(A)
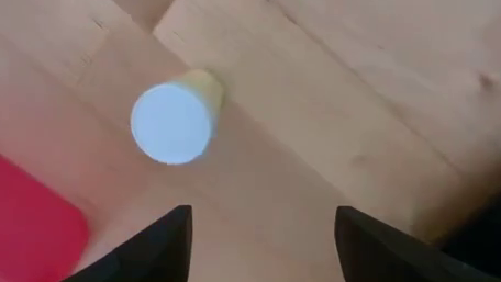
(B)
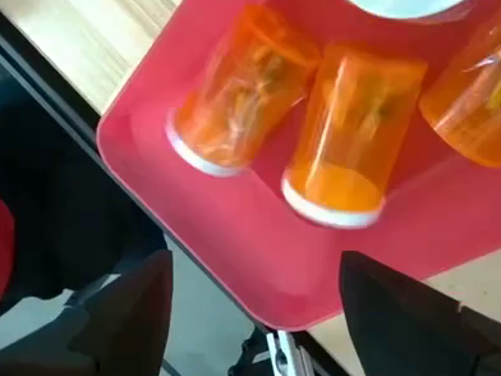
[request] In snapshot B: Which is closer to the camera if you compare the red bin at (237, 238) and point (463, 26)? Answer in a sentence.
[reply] The red bin at (237, 238) and point (463, 26) differ in depth, and the closer of them is point (463, 26).
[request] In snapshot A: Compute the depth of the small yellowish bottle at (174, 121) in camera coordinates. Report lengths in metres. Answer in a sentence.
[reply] The z-distance from the camera to the small yellowish bottle at (174, 121) is 0.099 m.
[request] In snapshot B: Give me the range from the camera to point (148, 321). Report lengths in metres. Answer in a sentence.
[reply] The camera is separated from point (148, 321) by 0.079 m.
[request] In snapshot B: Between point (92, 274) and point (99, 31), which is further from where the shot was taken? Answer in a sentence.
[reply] Of the two, point (99, 31) and point (92, 274), the farther is point (92, 274).
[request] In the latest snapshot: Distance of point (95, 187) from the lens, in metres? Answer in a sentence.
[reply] The range from the camera to point (95, 187) is 0.656 m.
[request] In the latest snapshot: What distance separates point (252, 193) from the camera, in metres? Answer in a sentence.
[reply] Seen from the camera, point (252, 193) lies at a depth of 0.225 m.
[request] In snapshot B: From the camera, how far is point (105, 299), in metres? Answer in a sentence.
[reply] From where the picture was taken, point (105, 299) is about 0.073 m away.
